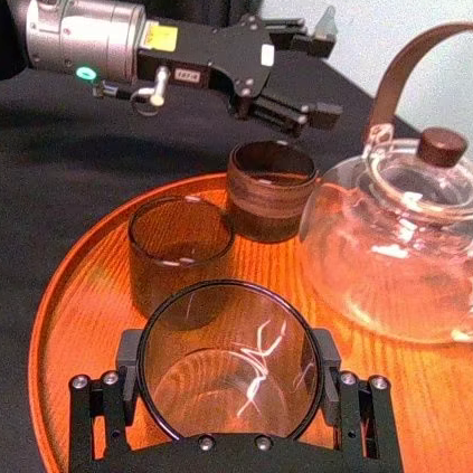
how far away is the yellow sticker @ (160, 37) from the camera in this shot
About 31.7 centimeters from the camera.
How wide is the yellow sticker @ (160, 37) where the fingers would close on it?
Around 2.2 centimeters across.
